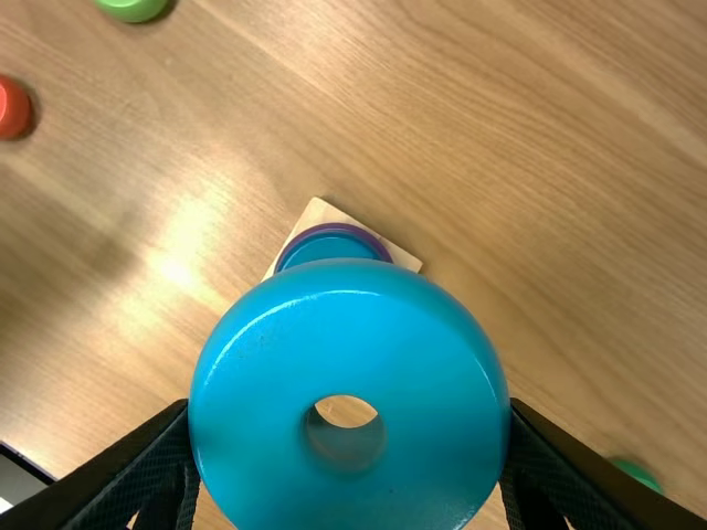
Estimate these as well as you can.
What's the extra depth of point (157, 74) beyond point (336, 370)?
Point (157, 74) is farther by 8.4 inches.

Less than 20 inches between the lens and point (641, 357)? Reply YES or NO.
YES

Distance of point (191, 210) from the lens?
Its depth is about 11.7 inches.

Work out how far point (157, 74) is from point (548, 55).
Estimated: 10.4 inches.

